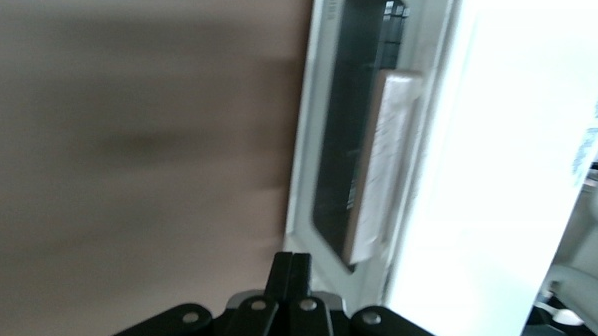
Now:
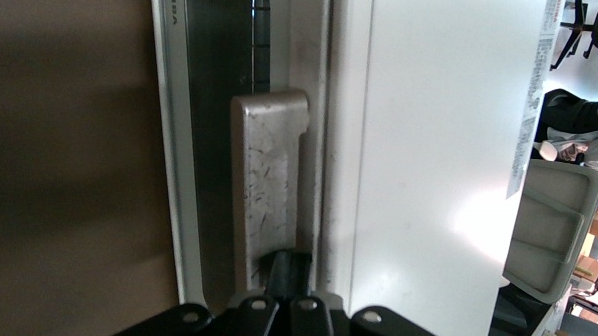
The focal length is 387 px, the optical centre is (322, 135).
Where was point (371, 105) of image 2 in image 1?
[463, 87]
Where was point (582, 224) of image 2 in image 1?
out of view
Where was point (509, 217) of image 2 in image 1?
[564, 208]
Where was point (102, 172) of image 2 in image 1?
[255, 117]
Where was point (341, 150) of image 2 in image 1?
[438, 112]
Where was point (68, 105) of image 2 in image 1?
[245, 66]
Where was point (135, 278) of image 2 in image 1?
[259, 200]
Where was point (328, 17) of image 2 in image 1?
[445, 29]
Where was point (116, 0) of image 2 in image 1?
out of view
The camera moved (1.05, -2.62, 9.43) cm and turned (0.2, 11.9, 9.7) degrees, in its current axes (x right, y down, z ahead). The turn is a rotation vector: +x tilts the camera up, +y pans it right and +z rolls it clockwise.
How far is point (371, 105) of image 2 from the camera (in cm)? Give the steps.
Match in image 1: (463, 87)
Lens distortion: small
With the camera's turn undone = (463, 87) rotated by (-0.2, -11.9, -9.7) degrees = (368, 75)
Parallax in y = 75 - 105 = -30 px
Pixels from centre = 75 - 135 = -60 px
Depth = (focal length · move down - pixels from centre · move ahead) / parallax = (387 · (-2.62) - (-60) · 9.43) / (-30) = (-1013.94 - (-565.8)) / (-30) = -448.14 / (-30) = 14.9 cm
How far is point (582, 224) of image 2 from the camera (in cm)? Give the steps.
Match in image 1: out of view, so can't triangulate
Depth ≈ 116.8 cm
